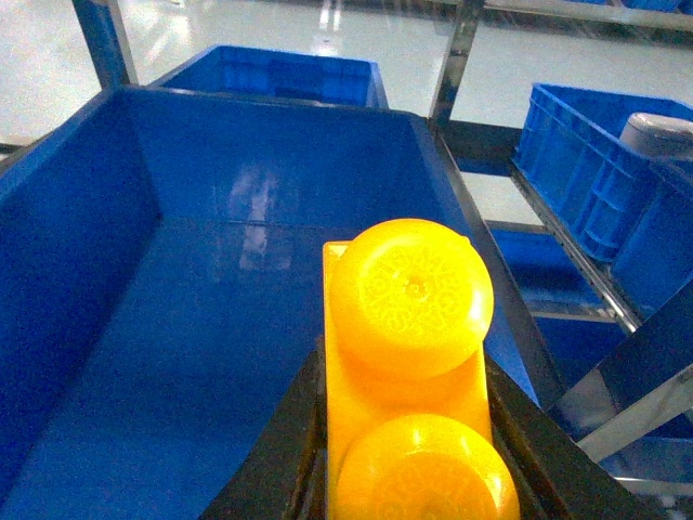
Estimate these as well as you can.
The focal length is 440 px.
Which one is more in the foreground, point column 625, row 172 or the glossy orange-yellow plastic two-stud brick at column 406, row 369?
The glossy orange-yellow plastic two-stud brick at column 406, row 369
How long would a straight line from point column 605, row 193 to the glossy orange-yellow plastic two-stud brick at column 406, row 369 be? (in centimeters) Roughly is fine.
69 centimetres
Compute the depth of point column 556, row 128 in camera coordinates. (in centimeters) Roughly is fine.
81 centimetres
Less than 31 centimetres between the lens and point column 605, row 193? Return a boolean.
False
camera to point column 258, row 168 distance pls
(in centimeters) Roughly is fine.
55 centimetres
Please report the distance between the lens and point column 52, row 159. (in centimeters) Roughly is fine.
36 centimetres
